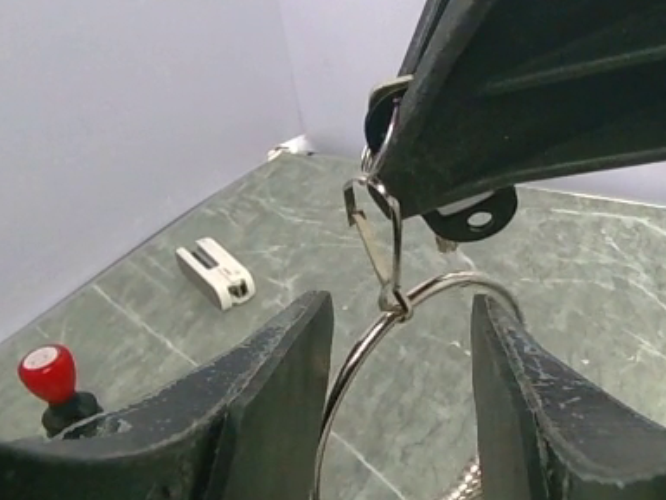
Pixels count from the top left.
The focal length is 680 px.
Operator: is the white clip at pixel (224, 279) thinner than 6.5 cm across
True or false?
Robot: True.
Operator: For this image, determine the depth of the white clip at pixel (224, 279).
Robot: Roughly 0.630 m from the viewpoint.
